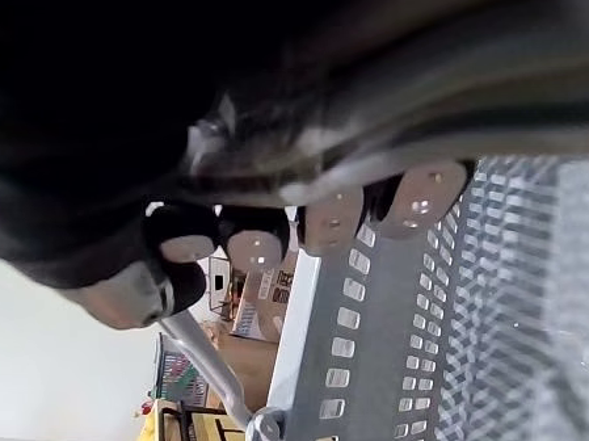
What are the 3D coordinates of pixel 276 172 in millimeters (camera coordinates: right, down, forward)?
(-3, -9, 76)

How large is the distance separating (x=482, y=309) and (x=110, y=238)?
0.29 meters

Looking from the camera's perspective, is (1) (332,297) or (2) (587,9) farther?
(1) (332,297)

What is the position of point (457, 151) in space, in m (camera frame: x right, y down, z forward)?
(0.026, -0.011, 0.070)

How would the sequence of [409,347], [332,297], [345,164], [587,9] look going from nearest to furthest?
[587,9] → [345,164] → [332,297] → [409,347]

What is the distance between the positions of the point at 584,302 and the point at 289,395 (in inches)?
8.71

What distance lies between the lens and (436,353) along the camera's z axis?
26.8cm

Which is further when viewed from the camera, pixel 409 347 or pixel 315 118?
pixel 409 347

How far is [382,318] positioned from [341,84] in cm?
16.3

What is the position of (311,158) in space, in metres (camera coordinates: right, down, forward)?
(0.003, -0.011, 0.074)

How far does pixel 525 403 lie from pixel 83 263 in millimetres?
305

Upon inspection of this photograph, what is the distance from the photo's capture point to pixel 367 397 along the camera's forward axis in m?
0.20

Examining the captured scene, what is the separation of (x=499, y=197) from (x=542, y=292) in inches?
2.92

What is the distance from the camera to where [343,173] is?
0.07m

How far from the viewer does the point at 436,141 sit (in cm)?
6.9

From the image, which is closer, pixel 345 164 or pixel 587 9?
pixel 587 9

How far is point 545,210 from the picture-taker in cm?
30.1

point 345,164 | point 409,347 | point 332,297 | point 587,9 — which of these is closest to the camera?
point 587,9

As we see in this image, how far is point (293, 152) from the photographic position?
0.07m

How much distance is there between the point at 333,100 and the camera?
67 mm

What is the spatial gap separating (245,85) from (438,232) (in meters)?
0.23

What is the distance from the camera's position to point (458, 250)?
30.6cm

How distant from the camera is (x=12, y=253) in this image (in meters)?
0.06
